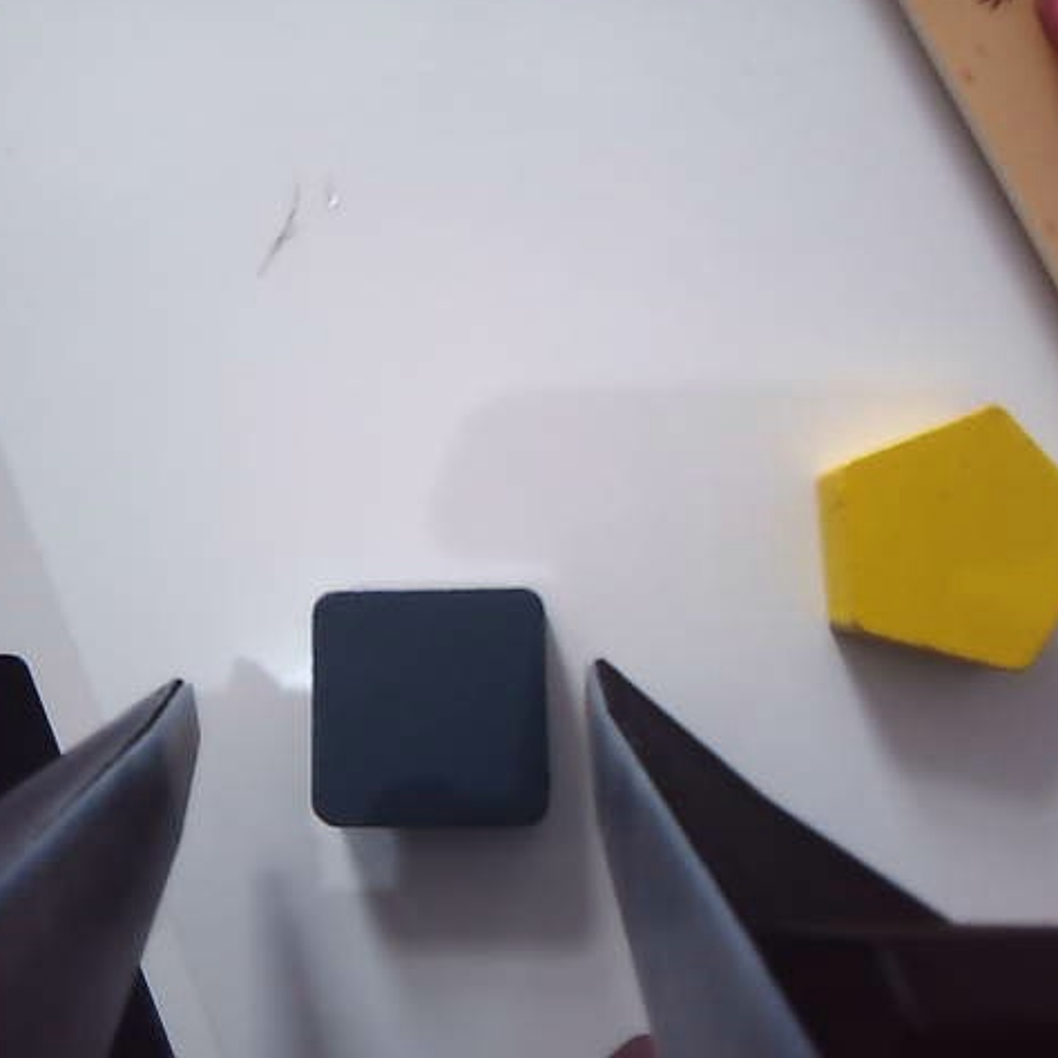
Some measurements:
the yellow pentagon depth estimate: 0.13 m
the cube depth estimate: 0.14 m
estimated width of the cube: 0.03 m
